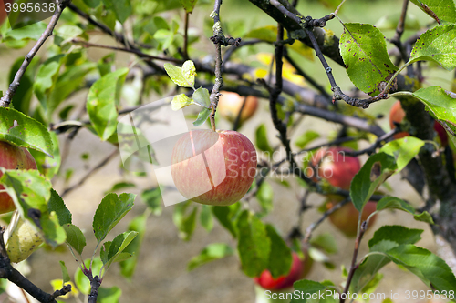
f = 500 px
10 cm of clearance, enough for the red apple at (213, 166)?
Yep.

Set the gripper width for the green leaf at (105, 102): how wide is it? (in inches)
1.3 in, roughly.

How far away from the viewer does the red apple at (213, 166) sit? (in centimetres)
Its depth is about 40.8 cm.

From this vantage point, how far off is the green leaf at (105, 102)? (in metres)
I'd estimate 0.534 m.

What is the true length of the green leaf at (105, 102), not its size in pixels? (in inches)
2.8 in.

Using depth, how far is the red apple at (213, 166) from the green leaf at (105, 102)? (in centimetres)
Close to 18.4 cm.

